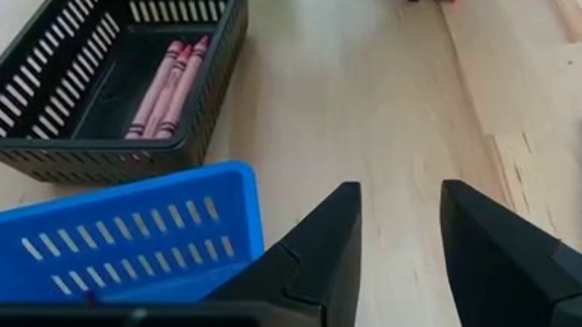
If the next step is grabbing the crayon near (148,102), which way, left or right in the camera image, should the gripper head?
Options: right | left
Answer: left
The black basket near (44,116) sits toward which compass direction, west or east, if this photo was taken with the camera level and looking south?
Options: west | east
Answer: east
